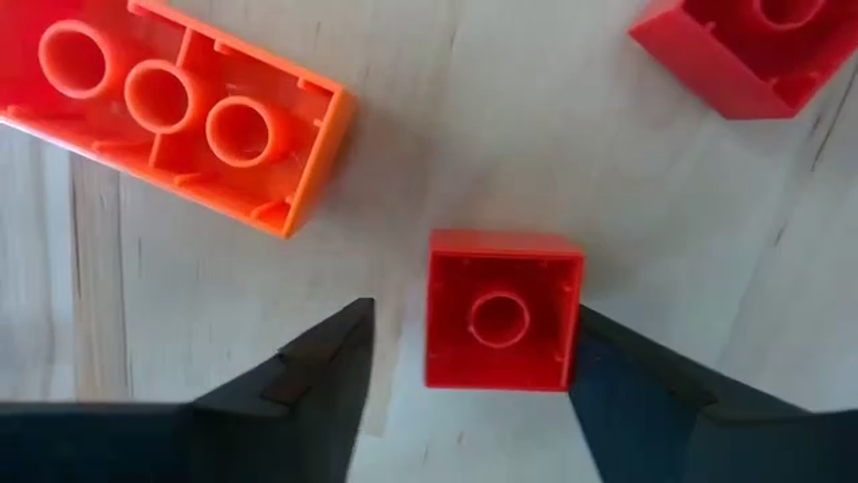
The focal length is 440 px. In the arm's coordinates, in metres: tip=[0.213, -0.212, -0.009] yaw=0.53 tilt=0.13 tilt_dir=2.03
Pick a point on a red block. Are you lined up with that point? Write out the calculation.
Red block: pixel (504, 275)
Spot straight below the gripper: (471, 321)
Offset right in the image ≈ 0.007 m
Offset up in the image ≈ 0.014 m
Image right, in the arm's axes = (cos(yaw), sin(yaw)) = (cos(0.53), sin(0.53)) = (0.863, 0.506)
Image up, in the arm's axes = (-sin(yaw), cos(yaw)) = (-0.506, 0.863)
Move = offset right × image right + offset up × image up = 0.007 × (0.863, 0.506) + 0.014 × (-0.506, 0.863) = (-0.001, 0.016) m
Goal = tip + move = (0.213, -0.212) + (-0.001, 0.016) = (0.212, -0.196) m
Length of the move = √((-0.001)² + 0.016²) = 0.016 m
Lined up (within 0.02 m)? 0.016 < 0.02, so yes
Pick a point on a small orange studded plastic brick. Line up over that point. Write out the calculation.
Small orange studded plastic brick: pixel (132, 85)
Spot straight below the gripper: (471, 321)
Offset right in the image ≈ -0.067 m
Offset up in the image ≈ 0.054 m
Image right, in the arm's axes = (cos(yaw), sin(yaw)) = (cos(0.53), sin(0.53)) = (0.863, 0.506)
Image up, in the arm's axes = (-sin(yaw), cos(yaw)) = (-0.506, 0.863)
Move = offset right × image right + offset up × image up = -0.067 × (0.863, 0.506) + 0.054 × (-0.506, 0.863) = (-0.085, 0.013) m
Goal = tip + move = (0.213, -0.212) + (-0.085, 0.013) = (0.128, -0.199) m
Length of the move = √((-0.085)² + 0.013²) = 0.086 m
Lined up before moving (within 0.02 m)? 0.086 ≥ 0.02, so no
